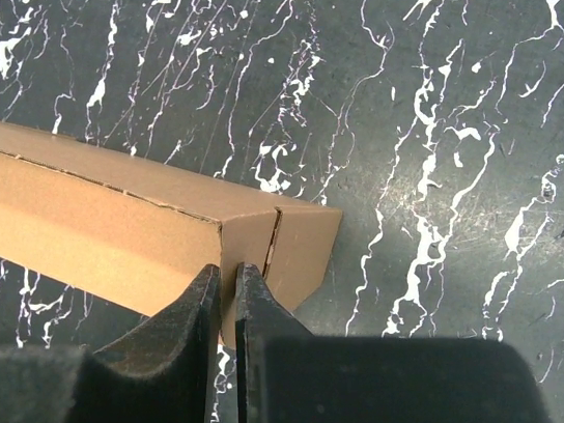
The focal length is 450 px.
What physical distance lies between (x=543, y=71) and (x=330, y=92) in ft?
0.49

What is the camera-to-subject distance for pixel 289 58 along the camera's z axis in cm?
37.0

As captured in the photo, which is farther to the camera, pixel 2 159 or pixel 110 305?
pixel 110 305

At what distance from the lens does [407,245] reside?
0.34m

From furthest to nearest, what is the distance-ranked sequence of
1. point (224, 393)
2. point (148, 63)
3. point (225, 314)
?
1. point (148, 63)
2. point (224, 393)
3. point (225, 314)

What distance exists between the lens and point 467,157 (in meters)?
0.34

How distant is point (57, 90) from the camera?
0.42 m

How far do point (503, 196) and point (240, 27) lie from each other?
0.25 metres

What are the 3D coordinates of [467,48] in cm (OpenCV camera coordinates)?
(13.4, -11.9, 33.8)

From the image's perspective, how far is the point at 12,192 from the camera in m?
0.20

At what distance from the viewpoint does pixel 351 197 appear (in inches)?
13.91

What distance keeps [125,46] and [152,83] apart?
4.7cm

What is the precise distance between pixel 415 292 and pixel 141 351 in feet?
0.97

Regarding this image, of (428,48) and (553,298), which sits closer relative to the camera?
(553,298)

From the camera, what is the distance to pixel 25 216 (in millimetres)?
200

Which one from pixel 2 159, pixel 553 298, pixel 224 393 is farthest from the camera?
pixel 224 393

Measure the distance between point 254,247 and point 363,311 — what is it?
0.636 ft

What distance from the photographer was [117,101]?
40.8 centimetres

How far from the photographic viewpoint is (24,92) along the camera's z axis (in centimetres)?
43.4

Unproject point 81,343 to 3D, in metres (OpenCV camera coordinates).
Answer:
(-0.189, 0.125, 0.408)

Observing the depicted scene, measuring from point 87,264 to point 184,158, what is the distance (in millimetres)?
208

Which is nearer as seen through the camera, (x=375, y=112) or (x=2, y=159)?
(x=2, y=159)

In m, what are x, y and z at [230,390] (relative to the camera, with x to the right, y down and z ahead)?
(-0.043, 0.150, 0.370)
